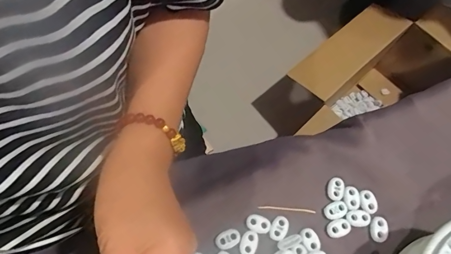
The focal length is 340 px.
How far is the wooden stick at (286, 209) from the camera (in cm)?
32.0
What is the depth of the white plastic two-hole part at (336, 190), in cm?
33.0
